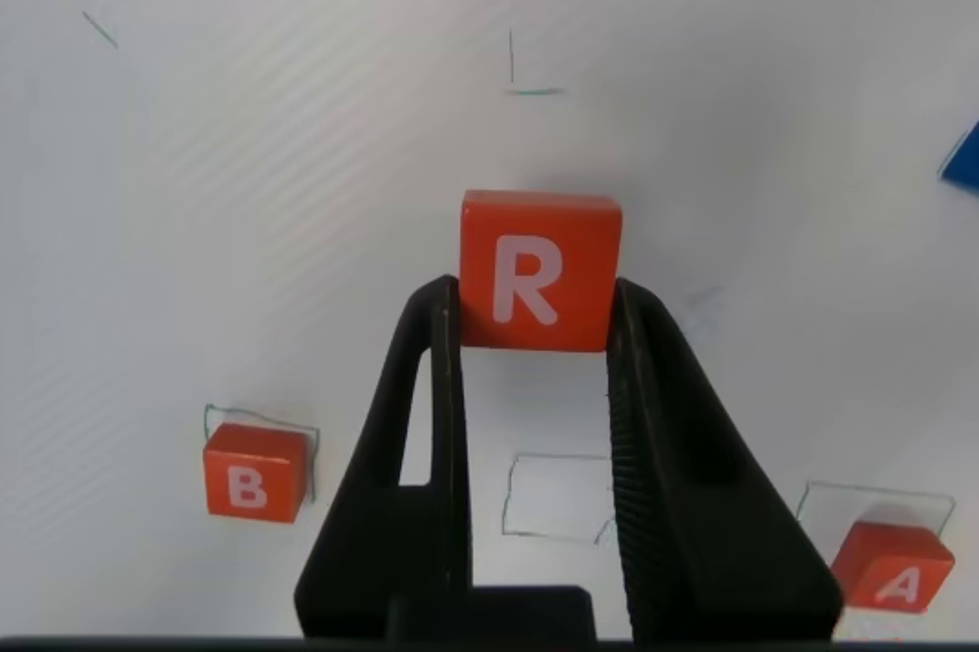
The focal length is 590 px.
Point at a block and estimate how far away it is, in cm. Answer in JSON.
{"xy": [539, 238], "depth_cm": 10.9}
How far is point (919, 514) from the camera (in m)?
0.216
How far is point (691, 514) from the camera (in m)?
0.074
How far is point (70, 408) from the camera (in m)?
0.203
